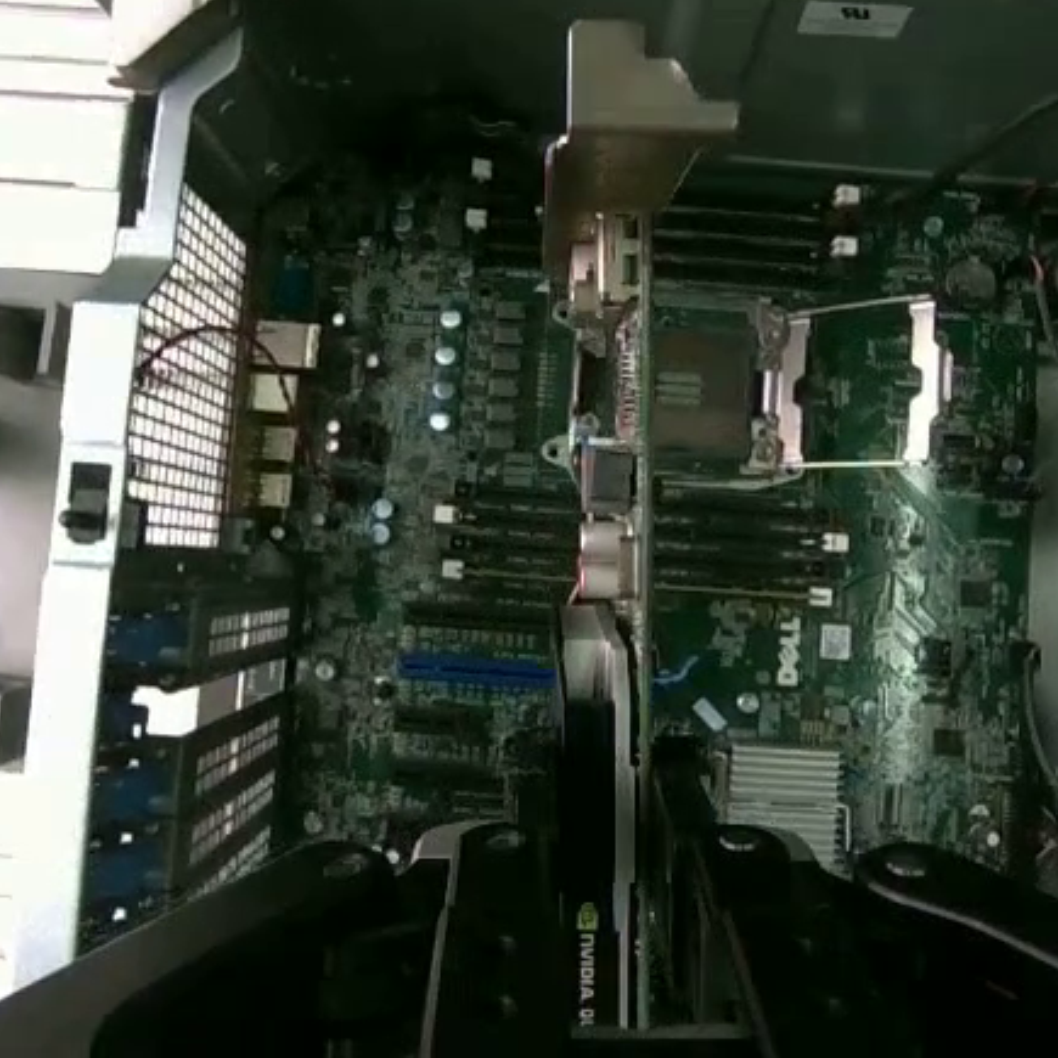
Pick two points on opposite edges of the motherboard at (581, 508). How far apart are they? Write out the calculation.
Actual size ≈ 30.3 cm
Opposite edges: (252, 500), (1030, 521)
Apparent size = √((1030 - 252)² + (521 - 500)²) = 778 px
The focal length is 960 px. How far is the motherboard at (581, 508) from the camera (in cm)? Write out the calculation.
Depth = focal length · actual size / apparent size = 960 · 30.3 / 778 = 37.4 cm
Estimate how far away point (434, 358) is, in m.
0.382
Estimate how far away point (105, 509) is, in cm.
23.1
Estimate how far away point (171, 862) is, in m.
0.265
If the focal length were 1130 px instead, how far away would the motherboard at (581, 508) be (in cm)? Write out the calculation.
Depth = focal length · actual size / apparent size = 1130 · 30.3 / 778 = 44.0 cm
